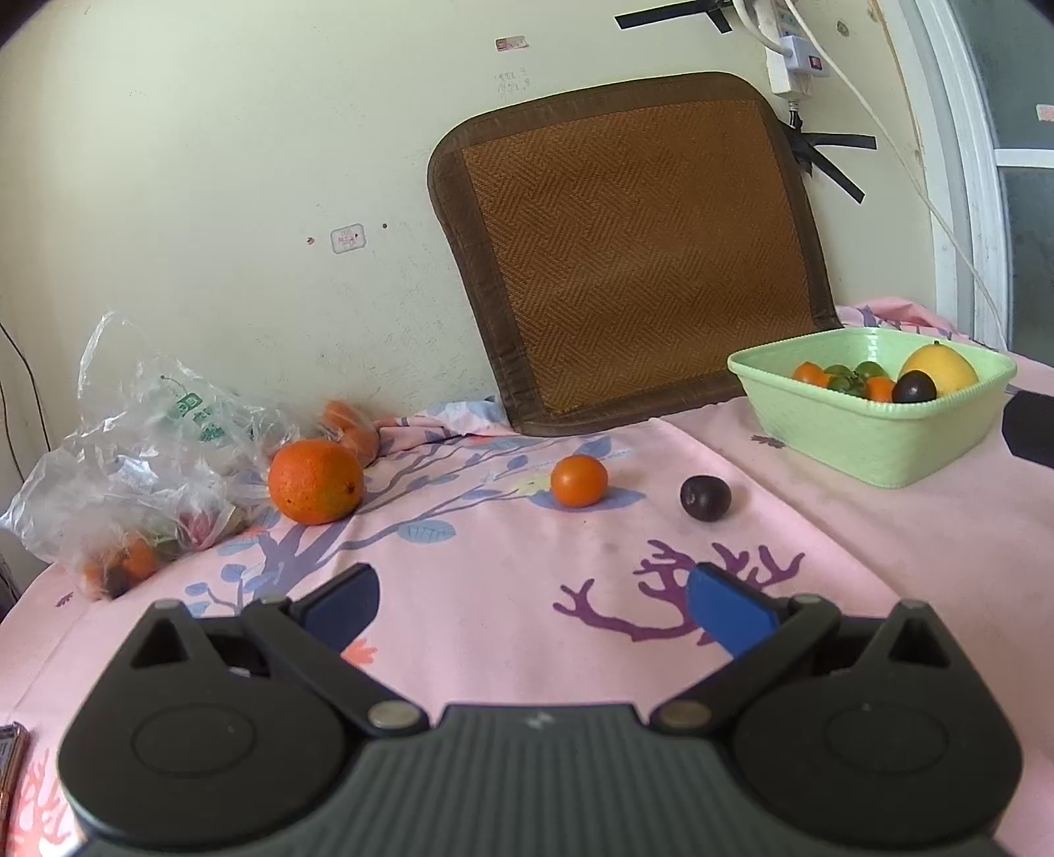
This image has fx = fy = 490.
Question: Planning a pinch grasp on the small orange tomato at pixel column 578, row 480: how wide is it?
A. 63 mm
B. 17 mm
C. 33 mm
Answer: C

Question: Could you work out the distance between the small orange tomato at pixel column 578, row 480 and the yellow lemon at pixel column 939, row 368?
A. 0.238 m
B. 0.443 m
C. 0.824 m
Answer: A

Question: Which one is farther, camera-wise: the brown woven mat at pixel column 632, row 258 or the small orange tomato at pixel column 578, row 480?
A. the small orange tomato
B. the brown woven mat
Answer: B

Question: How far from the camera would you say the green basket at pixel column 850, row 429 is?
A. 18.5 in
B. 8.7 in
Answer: B

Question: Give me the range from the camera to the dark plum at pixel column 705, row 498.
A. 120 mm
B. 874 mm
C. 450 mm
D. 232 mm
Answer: D

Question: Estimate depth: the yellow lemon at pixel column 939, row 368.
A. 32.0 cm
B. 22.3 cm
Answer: B

